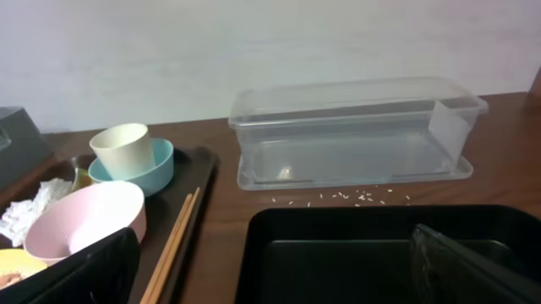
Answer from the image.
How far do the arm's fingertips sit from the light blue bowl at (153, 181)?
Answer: around 32.9 cm
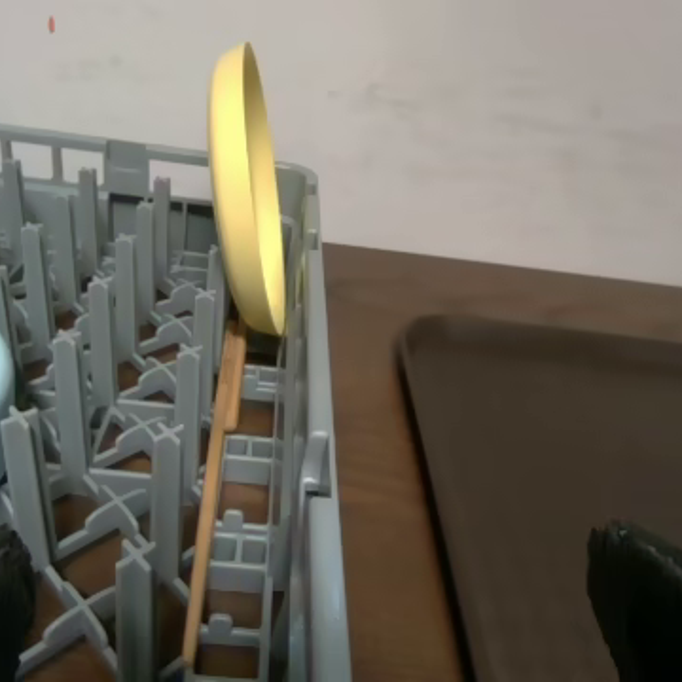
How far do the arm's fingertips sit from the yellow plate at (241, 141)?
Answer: around 26.1 cm
